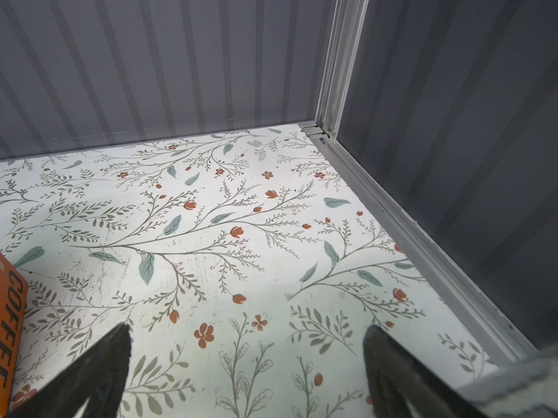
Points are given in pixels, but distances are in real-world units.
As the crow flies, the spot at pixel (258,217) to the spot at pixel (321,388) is 164 mm.
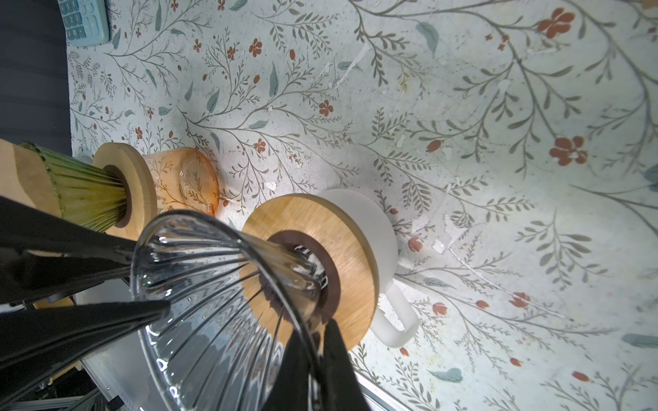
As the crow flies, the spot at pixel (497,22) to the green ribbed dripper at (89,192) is 330 mm.
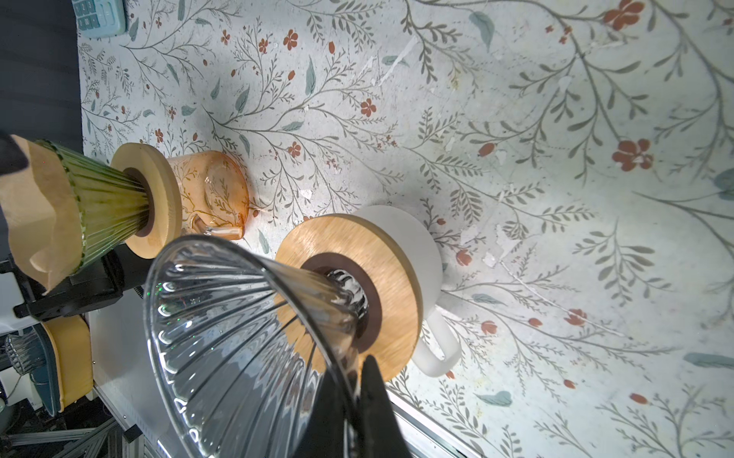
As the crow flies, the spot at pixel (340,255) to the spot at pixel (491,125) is 141 mm.
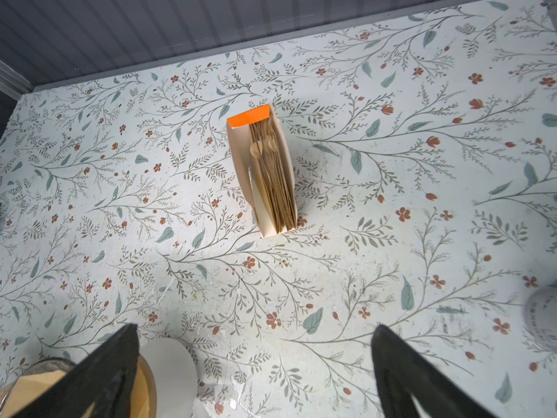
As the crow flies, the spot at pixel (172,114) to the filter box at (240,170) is 281 mm.
